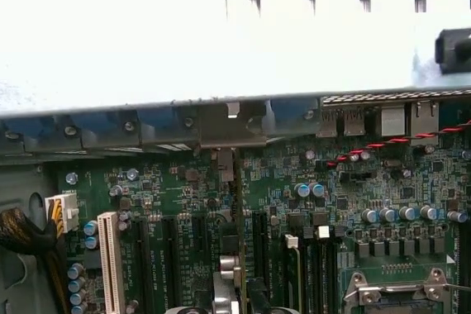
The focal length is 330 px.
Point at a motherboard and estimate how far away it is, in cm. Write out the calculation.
Position in the image: (372, 198)
Endpoints: (78, 200), (460, 232)
Apparent size = sqrt((460 - 78)^2 + (232 - 200)^2) = 383 px
Actual size: about 26.7 cm
Distance from the camera = focal length * actual size / apparent size = 330 * 26.7 / 383 = 23.0 cm
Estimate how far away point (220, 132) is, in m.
0.11
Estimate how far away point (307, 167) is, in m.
0.22
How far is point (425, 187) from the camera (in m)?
0.22
